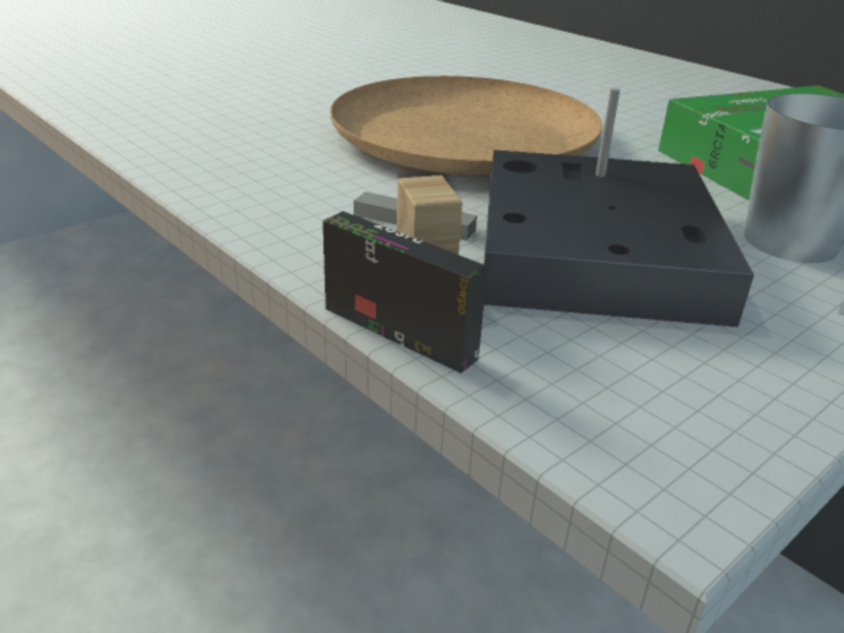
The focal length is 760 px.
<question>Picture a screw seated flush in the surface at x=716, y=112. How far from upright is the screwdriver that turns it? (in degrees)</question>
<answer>About 2 degrees.</answer>
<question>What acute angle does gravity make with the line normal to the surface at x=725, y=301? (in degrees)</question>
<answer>About 90 degrees.</answer>
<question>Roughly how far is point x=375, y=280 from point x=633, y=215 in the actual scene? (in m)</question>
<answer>About 0.18 m.</answer>
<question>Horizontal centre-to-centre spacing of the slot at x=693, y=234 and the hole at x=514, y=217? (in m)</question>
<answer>About 0.10 m.</answer>
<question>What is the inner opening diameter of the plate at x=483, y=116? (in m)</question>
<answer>About 0.23 m.</answer>
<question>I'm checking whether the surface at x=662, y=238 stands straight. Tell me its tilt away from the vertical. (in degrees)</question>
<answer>About 90 degrees.</answer>
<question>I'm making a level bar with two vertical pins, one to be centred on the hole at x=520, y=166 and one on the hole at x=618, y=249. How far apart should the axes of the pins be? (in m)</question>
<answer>About 0.13 m.</answer>
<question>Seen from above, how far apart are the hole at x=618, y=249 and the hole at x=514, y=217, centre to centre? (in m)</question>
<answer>About 0.07 m.</answer>
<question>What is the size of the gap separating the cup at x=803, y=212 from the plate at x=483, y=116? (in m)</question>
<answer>About 0.13 m.</answer>
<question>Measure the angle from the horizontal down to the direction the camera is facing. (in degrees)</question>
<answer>About 32 degrees.</answer>
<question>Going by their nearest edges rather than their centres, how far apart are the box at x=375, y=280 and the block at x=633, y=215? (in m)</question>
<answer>About 0.05 m.</answer>
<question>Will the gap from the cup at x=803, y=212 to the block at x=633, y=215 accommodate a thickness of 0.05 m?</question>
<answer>No.</answer>
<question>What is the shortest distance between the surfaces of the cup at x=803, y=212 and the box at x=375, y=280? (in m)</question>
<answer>About 0.23 m.</answer>
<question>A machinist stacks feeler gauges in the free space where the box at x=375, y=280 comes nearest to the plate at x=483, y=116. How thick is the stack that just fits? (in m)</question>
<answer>About 0.18 m.</answer>
